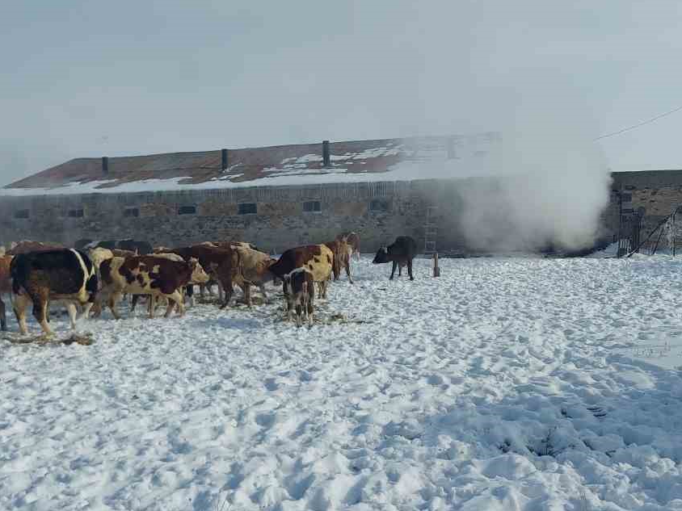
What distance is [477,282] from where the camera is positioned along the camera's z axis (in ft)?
53.2

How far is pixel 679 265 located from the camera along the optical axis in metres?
18.6

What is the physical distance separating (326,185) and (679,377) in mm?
20930

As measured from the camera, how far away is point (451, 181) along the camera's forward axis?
25.8m

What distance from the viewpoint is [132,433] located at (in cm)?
529

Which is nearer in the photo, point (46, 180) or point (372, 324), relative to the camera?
point (372, 324)

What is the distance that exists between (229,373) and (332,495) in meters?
3.52

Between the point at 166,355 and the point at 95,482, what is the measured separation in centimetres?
419

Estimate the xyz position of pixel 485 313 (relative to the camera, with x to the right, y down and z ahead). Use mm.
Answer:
(2657, 1085, 11404)

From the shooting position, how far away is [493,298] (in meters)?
13.4

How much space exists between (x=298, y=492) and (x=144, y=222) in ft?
85.7

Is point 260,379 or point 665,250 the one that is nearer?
point 260,379

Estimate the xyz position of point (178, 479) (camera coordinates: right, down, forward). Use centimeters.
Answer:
(-123, 170, 438)

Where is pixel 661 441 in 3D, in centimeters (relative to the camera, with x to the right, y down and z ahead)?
(256, 151, 507)

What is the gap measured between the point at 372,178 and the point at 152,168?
47.7 ft

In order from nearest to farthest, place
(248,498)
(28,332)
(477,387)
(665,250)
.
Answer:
(248,498), (477,387), (28,332), (665,250)

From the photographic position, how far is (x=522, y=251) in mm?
25945

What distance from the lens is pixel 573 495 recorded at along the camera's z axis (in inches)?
165

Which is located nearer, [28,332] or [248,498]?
[248,498]

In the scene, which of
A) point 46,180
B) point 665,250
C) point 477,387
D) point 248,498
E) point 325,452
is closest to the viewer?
point 248,498

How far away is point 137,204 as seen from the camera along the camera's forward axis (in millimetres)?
28300

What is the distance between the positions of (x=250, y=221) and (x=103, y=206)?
25.3 ft

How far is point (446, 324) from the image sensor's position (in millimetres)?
10420
